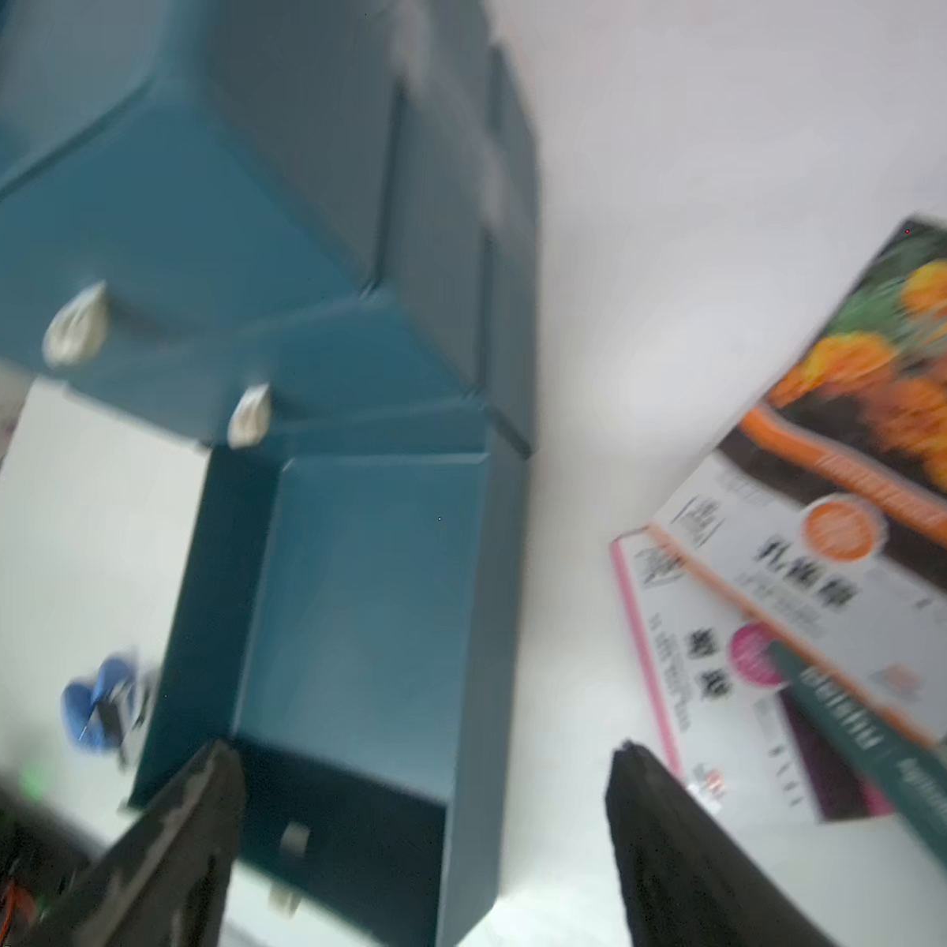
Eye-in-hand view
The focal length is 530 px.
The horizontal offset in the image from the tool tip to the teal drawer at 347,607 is 3.8 centimetres left.
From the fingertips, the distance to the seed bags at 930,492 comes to 22.7 centimetres.
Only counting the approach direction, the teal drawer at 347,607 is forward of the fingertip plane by 18.4 centimetres.
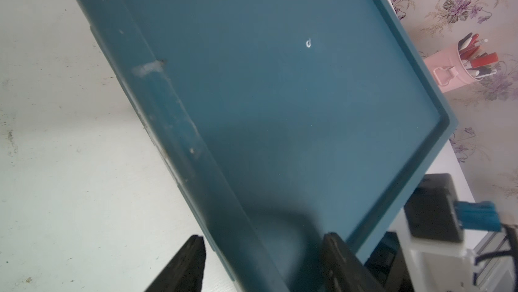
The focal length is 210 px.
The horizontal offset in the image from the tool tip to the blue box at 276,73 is 0.6 centimetres right.
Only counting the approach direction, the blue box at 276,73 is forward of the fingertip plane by 5.1 centimetres.
